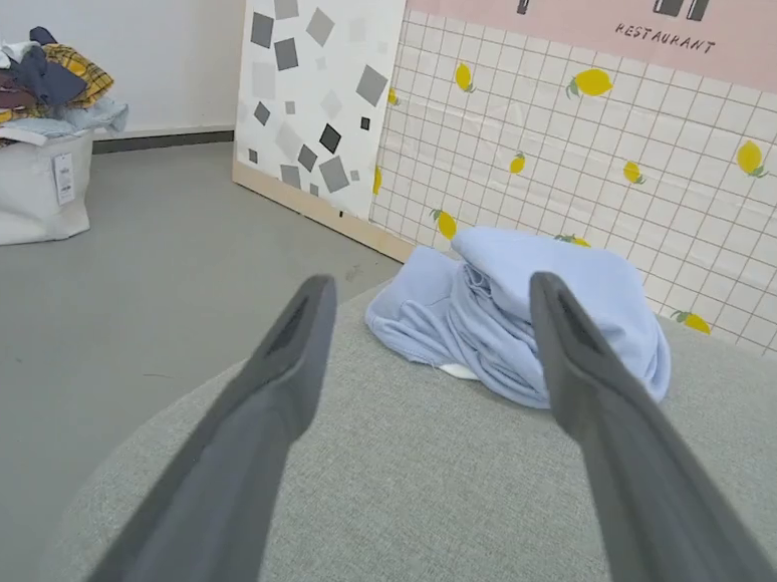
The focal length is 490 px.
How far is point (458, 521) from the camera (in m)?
0.271
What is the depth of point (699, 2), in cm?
85.7
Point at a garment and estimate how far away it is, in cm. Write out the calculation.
Pixel: (448, 314)
Edges: (506, 398), (541, 238)
Size in pixels = √((541 − 506)² + (398 − 238)²) = 164 px
Physical size ≈ 13.0 cm
Distance from the camera = focal length × physical size ÷ size in pixels = 490 × 13.0 ÷ 164 = 38.8 cm
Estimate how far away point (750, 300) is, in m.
0.938
